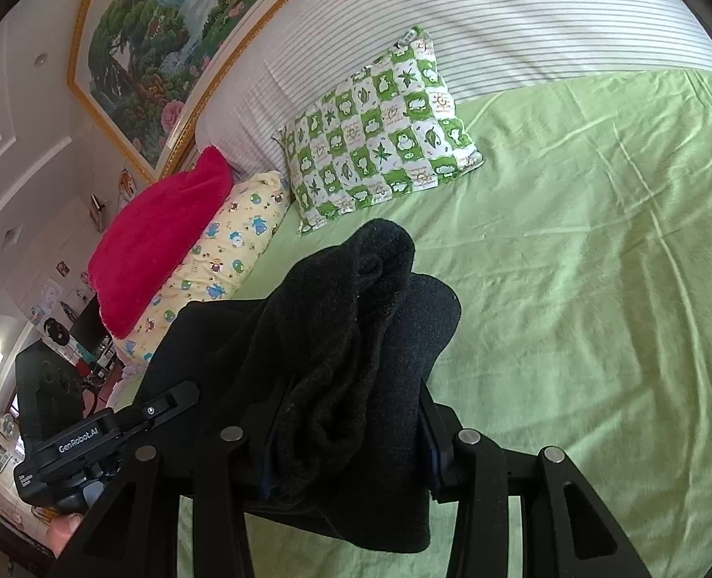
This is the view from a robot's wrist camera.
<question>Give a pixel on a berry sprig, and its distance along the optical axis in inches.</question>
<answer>No berry sprig in view.</answer>
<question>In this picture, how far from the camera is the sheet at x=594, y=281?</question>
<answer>6.8 inches.</answer>
